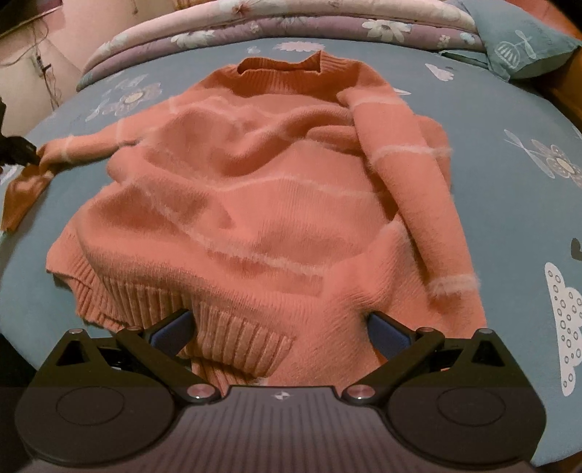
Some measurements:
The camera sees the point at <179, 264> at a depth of 0.142 m.
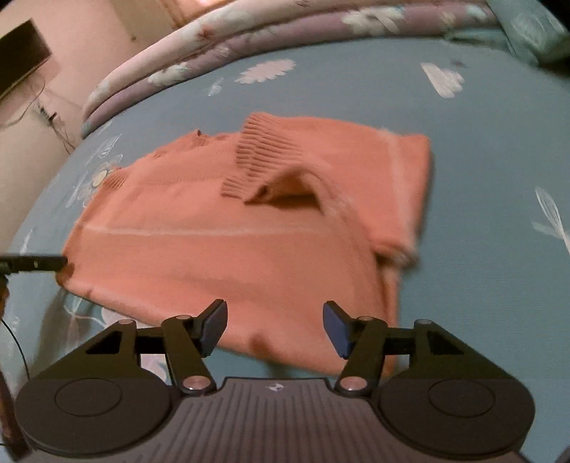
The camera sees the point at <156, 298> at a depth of 0.236 m.
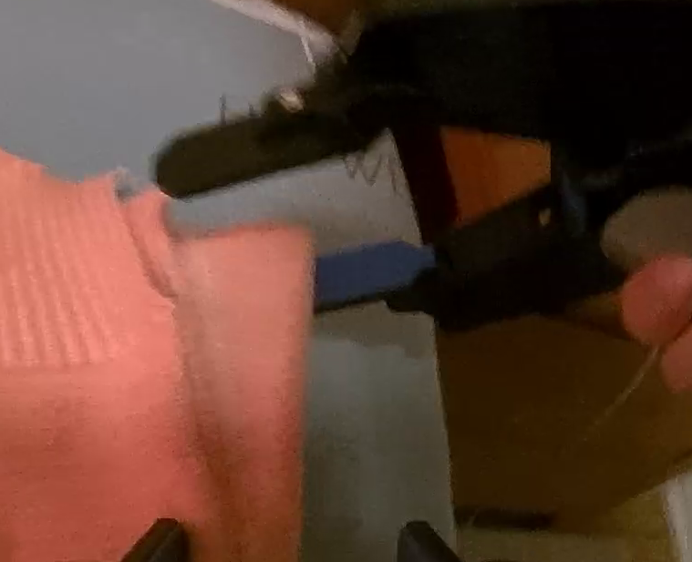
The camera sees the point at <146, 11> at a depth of 0.347 m.
